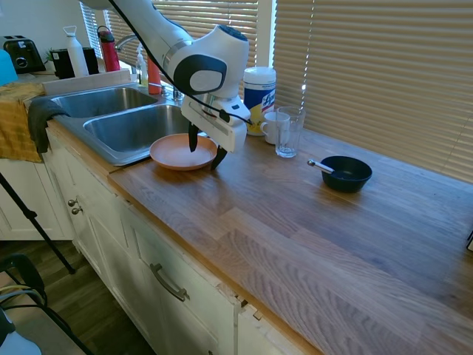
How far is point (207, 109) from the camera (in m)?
0.658
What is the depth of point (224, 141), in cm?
69.5
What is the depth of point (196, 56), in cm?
52.9
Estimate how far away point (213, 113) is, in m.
0.654
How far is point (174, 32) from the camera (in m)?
0.574
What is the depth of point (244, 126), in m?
0.672
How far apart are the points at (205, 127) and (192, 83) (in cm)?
18.0
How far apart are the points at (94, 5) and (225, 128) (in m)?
0.349
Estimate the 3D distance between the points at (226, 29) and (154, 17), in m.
0.138
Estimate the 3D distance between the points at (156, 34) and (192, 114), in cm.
20.9
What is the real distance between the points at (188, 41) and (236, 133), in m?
0.208
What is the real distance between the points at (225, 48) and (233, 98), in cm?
11.6
